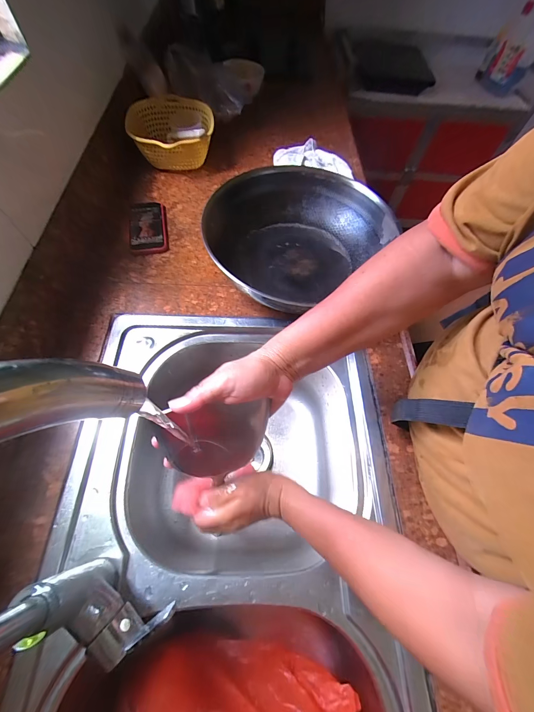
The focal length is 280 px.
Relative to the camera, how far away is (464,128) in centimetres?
109.9

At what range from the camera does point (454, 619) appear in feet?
0.696

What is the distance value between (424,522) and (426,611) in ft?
0.519

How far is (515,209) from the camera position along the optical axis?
205 millimetres

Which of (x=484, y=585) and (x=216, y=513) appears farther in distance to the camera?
(x=216, y=513)

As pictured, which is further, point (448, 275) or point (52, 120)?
point (52, 120)

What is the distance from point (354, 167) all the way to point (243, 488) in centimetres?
75.4

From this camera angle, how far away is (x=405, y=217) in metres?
1.424

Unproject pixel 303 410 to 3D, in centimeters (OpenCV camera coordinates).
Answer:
(7.4, 11.1, 57.7)

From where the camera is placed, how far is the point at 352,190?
52.4cm

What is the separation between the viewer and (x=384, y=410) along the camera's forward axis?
0.423m

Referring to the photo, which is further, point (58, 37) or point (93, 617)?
point (58, 37)

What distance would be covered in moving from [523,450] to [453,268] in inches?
6.97

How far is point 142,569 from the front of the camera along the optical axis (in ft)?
1.089

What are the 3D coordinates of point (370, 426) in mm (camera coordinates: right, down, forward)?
(151, 103, 416)

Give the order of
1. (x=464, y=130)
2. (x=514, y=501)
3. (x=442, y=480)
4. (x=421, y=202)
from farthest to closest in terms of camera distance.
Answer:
1. (x=421, y=202)
2. (x=464, y=130)
3. (x=442, y=480)
4. (x=514, y=501)

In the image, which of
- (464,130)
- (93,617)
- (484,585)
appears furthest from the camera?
(464,130)

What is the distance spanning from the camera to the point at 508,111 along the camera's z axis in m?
1.070

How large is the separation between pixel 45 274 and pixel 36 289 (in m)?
0.028

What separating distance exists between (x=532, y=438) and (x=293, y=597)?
1.042 feet

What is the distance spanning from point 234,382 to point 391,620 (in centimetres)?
23.5

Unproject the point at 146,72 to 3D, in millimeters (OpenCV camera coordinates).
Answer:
(-322, -758, 761)

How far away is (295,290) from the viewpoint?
508 mm
